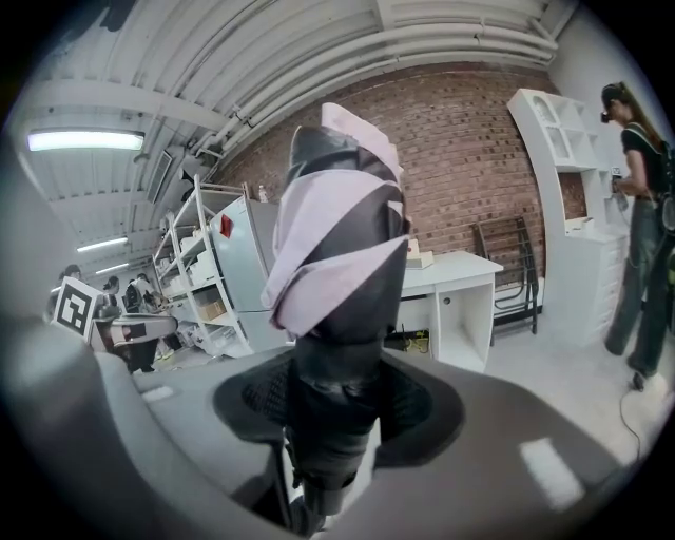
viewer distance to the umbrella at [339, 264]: 0.064 m
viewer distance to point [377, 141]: 0.076 m
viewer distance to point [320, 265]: 0.065 m
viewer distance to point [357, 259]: 0.065 m
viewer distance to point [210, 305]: 1.471 m
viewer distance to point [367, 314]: 0.068 m
